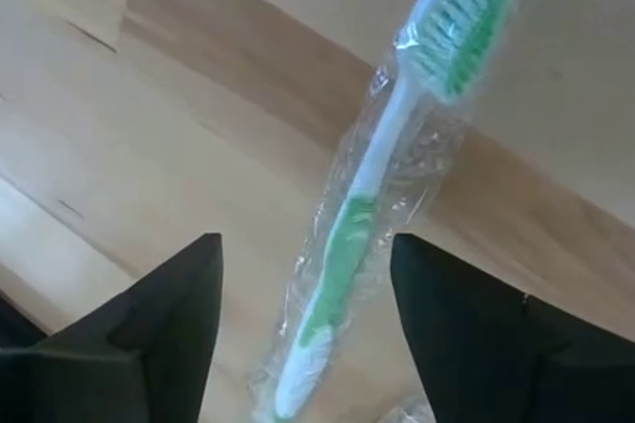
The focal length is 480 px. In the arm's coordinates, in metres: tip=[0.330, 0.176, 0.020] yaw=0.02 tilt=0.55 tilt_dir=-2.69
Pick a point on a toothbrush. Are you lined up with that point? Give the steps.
Toothbrush: pixel (446, 40)
Spot straight below the gripper: (352, 195)
Error right in the image ≈ 0.016 m
Error up in the image ≈ 0.044 m
Image right, in the arm's axes = (cos(yaw), sin(yaw)) = (cos(0.02), sin(0.02)) = (1.000, 0.020)
Image up, in the arm's axes = (-sin(yaw), cos(yaw)) = (-0.020, 1.000)
Move = error right × image right + error up × image up = 0.016 × (1.000, 0.020) + 0.044 × (-0.020, 1.000) = (0.015, 0.044) m
Goal = tip + move = (0.330, 0.176) + (0.015, 0.044) = (0.345, 0.220) m
Length of the move = √(0.015² + 0.044²) = 0.046 m
Lined up (within 0.02 m)? 0.046 ≥ 0.02, so no
